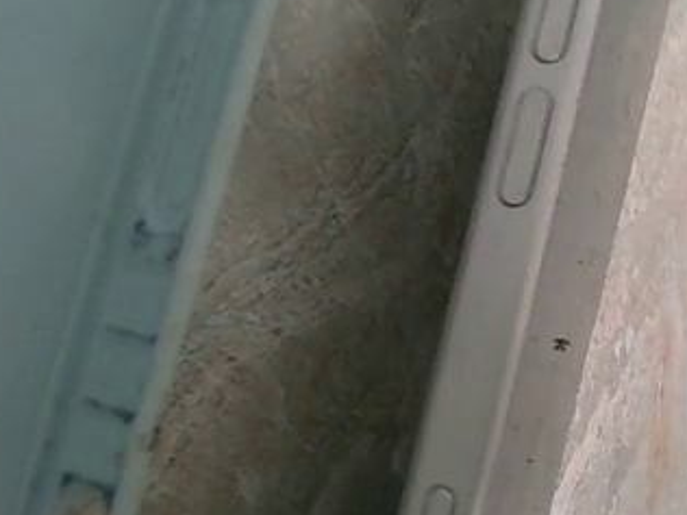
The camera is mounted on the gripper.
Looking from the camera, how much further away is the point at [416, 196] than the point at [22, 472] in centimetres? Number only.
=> 3.9
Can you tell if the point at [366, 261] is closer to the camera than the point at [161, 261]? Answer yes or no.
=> no
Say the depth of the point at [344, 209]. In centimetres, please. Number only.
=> 9.5
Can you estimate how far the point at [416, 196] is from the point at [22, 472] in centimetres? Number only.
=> 5.7
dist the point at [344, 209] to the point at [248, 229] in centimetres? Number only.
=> 1.5
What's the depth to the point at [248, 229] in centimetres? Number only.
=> 8.3
